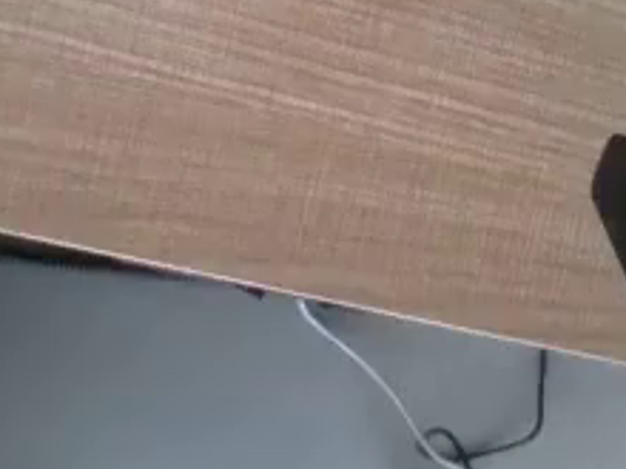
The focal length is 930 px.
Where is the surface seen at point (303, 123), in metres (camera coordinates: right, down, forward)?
(-0.005, -0.038, 0.321)

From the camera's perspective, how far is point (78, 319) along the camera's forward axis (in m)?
1.03

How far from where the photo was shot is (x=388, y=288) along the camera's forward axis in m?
0.34

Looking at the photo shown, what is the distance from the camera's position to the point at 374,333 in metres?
1.17

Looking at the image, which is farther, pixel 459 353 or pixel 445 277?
pixel 459 353

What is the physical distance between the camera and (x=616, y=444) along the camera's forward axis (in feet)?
4.18

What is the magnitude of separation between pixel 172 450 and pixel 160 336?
137mm

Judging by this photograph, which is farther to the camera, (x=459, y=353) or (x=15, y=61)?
(x=459, y=353)

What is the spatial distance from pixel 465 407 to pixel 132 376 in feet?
1.41

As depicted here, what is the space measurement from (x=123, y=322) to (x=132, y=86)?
78.1 cm

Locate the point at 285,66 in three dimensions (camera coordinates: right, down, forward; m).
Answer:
(-0.011, -0.057, 0.317)

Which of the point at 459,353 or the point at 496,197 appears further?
the point at 459,353

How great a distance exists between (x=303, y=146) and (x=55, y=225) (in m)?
0.09

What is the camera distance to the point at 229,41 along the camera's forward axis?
31.0cm

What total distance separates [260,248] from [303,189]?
25mm

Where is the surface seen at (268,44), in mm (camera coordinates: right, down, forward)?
(-16, -65, 314)

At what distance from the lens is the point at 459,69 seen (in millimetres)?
338

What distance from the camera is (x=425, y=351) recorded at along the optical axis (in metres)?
1.20

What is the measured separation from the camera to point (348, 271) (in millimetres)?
331

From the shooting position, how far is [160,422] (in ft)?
3.52

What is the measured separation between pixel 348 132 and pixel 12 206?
0.387ft
